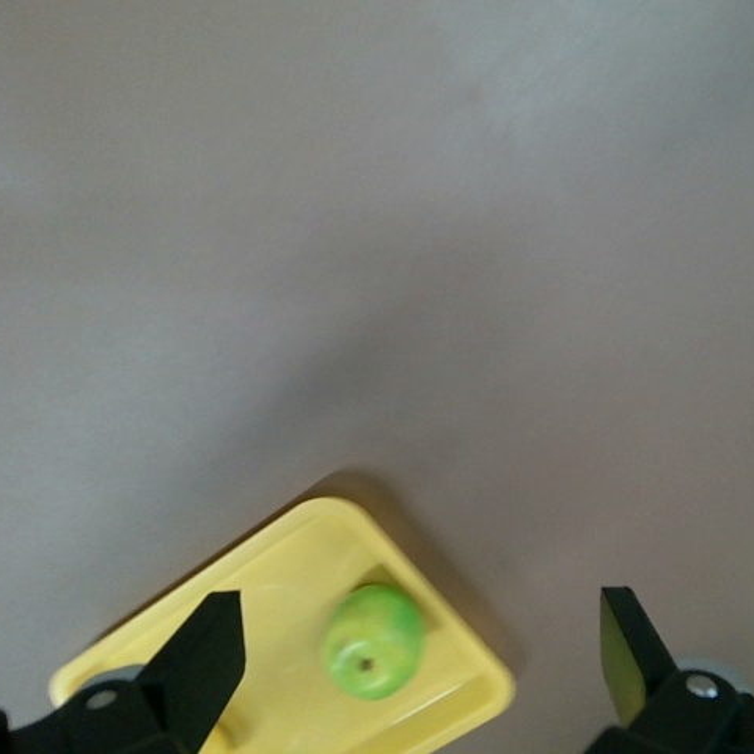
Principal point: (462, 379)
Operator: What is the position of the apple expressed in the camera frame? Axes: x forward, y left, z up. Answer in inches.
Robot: (18.4, 2.7, -8.0)
